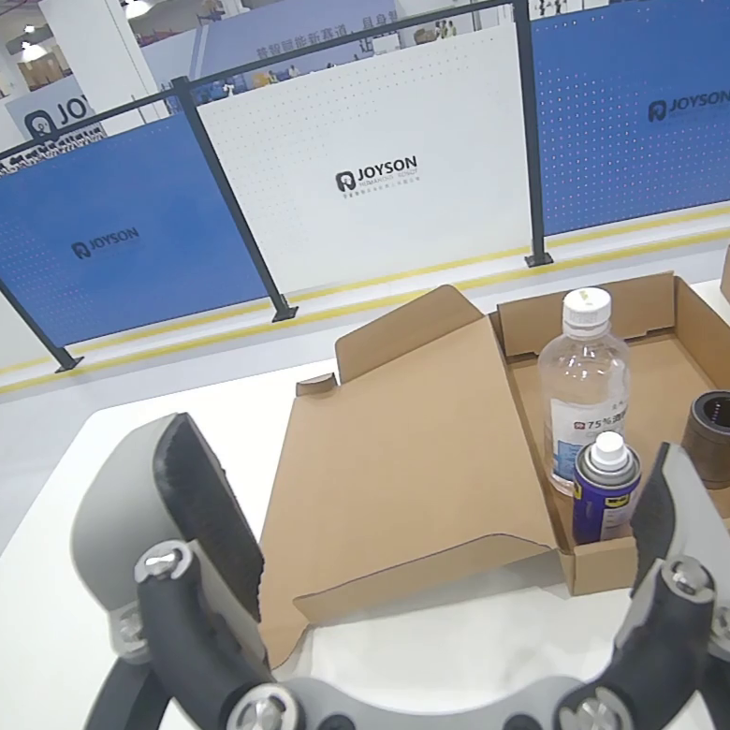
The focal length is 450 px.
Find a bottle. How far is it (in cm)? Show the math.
Location: (585, 364)
Opposite edges: (543, 393), (628, 388)
Size in pixels = √((628 - 543)² + (393 - 388)²) = 85 px
Physical size ≈ 5.9 cm
Distance from the camera = focal length × physical size / size in pixels = 450 × 5.9 / 85 = 31.2 cm
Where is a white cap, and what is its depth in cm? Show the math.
Location: (590, 306)
Opposite edges: (562, 312), (610, 312)
Size in pixels = 610 - 562 = 48 px
Physical size ≈ 3.0 cm
Distance from the camera = focal length × physical size / size in pixels = 450 × 3.0 / 48 = 28.1 cm
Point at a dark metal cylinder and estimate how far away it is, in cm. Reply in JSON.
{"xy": [722, 419], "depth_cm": 36.2}
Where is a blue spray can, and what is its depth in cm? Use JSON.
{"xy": [606, 467], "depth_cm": 29.3}
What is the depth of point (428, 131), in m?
2.03
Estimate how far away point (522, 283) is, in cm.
222.9
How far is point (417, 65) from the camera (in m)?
1.86
